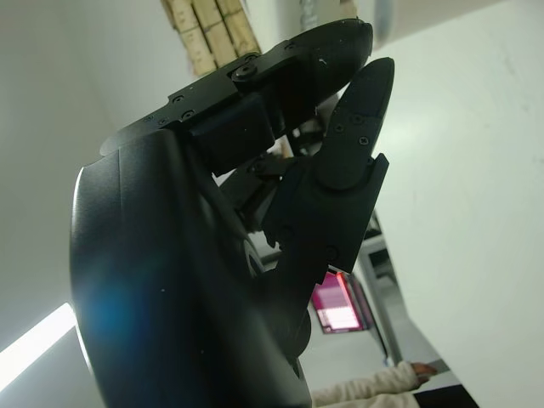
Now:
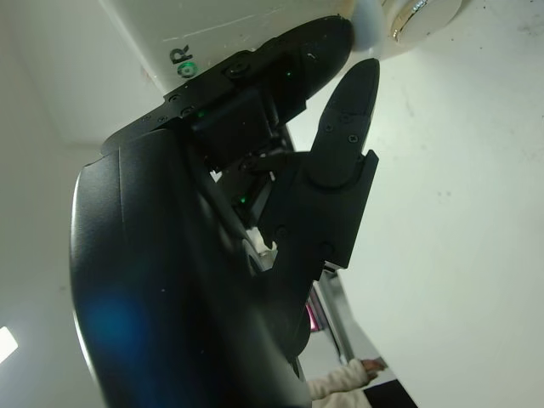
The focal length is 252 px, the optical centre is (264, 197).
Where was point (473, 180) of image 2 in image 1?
out of view
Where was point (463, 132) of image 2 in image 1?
out of view
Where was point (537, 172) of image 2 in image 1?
out of view
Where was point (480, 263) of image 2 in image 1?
out of view
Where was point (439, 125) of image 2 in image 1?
out of view
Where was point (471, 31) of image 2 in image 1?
out of view
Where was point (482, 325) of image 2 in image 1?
out of view
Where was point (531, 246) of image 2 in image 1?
out of view
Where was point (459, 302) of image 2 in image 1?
out of view
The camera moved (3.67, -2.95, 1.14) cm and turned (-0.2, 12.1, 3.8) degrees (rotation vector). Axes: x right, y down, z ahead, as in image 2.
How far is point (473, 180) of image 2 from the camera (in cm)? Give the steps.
Same point in image 1: out of view, so can't triangulate
Estimated depth: about 13.5 cm
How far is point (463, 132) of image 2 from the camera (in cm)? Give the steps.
Same point in image 1: out of view, so can't triangulate
Estimated depth: about 12.7 cm
